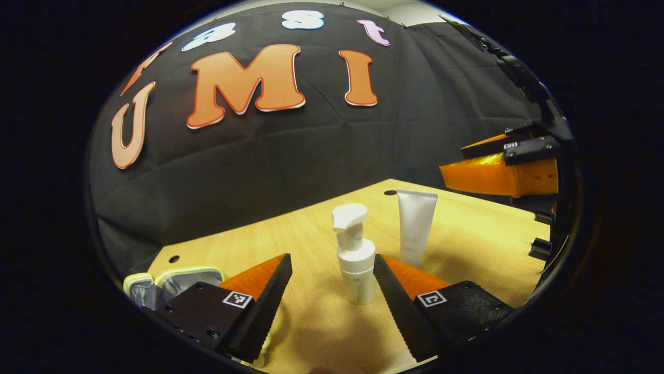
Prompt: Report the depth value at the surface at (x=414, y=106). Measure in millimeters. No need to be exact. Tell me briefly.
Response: Roughly 668mm from the viewpoint.

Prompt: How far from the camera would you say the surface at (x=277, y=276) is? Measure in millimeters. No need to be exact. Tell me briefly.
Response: It's about 103mm away.

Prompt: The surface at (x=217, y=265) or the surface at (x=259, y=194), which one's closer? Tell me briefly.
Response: The surface at (x=217, y=265) is closer to the camera.

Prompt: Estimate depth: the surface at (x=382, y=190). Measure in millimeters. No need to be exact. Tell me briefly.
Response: 698mm.

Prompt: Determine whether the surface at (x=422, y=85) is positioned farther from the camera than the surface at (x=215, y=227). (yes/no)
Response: Yes.

